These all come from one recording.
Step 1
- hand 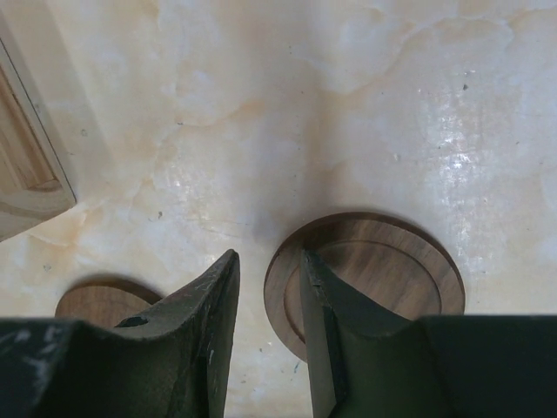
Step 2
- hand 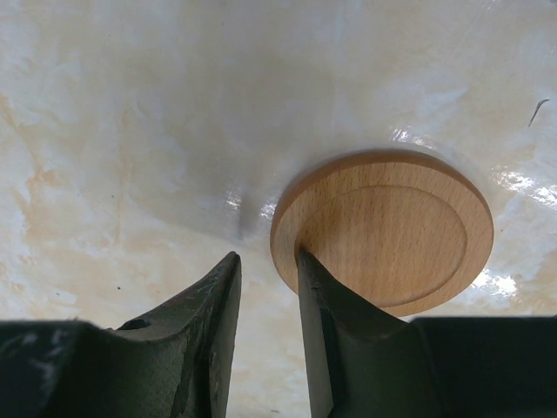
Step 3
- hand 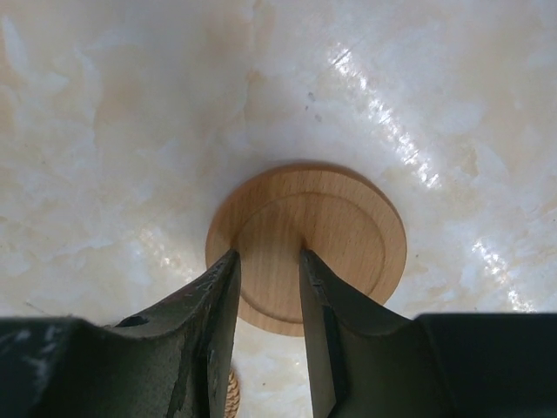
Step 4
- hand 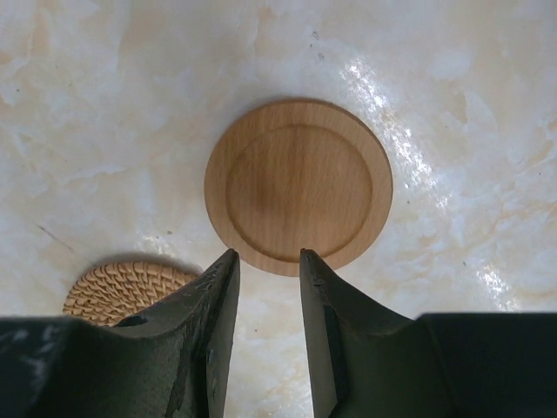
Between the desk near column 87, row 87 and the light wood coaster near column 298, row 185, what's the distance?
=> 106 mm
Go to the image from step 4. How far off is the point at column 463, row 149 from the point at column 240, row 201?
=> I get 108 mm.
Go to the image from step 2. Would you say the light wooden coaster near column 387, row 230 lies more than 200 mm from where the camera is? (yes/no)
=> No.
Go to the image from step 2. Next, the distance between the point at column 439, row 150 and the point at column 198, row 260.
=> The distance is about 116 mm.
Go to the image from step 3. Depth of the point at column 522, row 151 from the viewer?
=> The depth is 139 mm.
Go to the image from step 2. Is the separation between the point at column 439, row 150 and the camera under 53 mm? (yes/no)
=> No.
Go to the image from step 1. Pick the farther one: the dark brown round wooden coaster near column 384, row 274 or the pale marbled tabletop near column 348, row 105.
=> It's the dark brown round wooden coaster.
